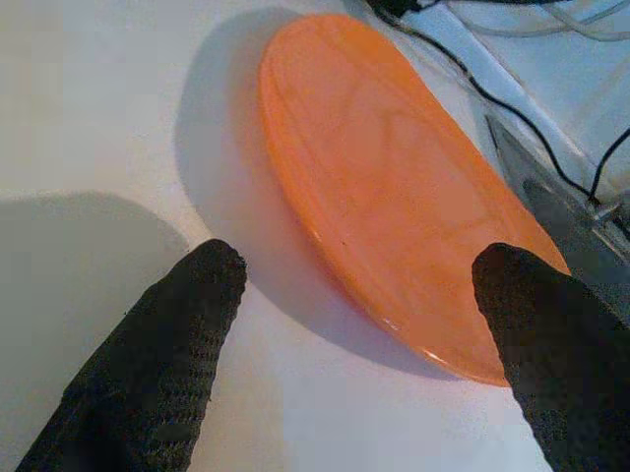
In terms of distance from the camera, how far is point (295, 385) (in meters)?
0.110

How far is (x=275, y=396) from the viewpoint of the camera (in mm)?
105

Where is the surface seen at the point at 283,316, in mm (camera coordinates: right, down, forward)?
(-11, 23, 118)

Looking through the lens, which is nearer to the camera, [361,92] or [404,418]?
[404,418]

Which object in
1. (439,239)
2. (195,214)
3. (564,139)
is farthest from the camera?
(564,139)

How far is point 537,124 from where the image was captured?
1.741ft

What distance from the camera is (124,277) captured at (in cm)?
9.7

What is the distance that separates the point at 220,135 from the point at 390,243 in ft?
0.253

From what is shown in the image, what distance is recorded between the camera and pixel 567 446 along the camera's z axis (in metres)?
0.064

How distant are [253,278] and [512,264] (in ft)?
0.229

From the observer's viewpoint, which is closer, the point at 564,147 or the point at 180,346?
the point at 180,346

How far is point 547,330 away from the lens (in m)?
0.073

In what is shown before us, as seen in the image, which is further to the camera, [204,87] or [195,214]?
[204,87]

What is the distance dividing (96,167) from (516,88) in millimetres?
538

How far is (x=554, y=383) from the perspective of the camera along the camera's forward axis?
68 millimetres

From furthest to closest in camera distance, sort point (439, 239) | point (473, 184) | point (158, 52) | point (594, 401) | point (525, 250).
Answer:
point (473, 184) > point (439, 239) > point (158, 52) > point (525, 250) > point (594, 401)

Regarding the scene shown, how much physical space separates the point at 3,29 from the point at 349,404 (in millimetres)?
145

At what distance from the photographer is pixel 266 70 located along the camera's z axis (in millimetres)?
162

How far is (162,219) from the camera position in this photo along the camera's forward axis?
0.111 meters

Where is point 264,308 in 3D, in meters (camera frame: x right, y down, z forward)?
(-0.016, 0.020, 0.116)

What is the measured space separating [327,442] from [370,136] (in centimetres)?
14.6

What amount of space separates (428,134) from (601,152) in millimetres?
455

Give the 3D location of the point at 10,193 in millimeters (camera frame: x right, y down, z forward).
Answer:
(-70, -11, 90)
